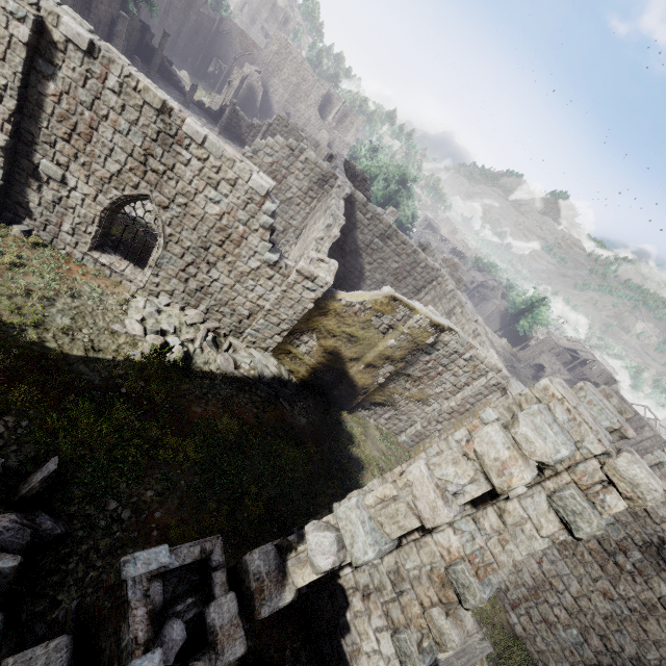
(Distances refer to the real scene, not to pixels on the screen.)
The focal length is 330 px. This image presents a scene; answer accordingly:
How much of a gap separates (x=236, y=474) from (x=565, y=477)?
27.3ft

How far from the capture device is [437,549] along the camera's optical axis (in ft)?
21.5

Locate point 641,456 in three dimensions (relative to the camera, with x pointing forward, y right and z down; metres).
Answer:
(40.62, 37.64, 15.04)

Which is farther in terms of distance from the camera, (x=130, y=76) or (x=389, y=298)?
(x=389, y=298)

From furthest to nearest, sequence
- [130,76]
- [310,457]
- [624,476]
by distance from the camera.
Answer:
1. [310,457]
2. [130,76]
3. [624,476]

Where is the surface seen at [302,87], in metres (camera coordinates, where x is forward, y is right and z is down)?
(58.38, -5.38, -42.96)

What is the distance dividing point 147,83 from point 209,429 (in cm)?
995

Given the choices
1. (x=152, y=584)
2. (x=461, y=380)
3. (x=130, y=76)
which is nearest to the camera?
(x=152, y=584)

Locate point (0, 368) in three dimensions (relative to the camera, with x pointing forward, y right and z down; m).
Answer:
(8.05, -8.03, 0.87)

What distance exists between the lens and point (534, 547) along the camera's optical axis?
5.57 metres

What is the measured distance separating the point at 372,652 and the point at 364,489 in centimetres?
332

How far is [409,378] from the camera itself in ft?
49.6

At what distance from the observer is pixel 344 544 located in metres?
4.63

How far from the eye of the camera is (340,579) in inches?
310

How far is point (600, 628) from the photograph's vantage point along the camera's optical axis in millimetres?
11492

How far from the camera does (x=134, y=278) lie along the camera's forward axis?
12.4 m

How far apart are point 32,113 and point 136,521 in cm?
1135

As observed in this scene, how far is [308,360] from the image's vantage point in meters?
14.4

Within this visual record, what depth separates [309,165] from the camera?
740 inches

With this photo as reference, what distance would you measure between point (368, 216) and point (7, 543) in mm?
19769

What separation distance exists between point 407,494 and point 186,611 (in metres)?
3.01

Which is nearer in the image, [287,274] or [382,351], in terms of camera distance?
[287,274]

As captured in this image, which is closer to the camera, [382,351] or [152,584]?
[152,584]
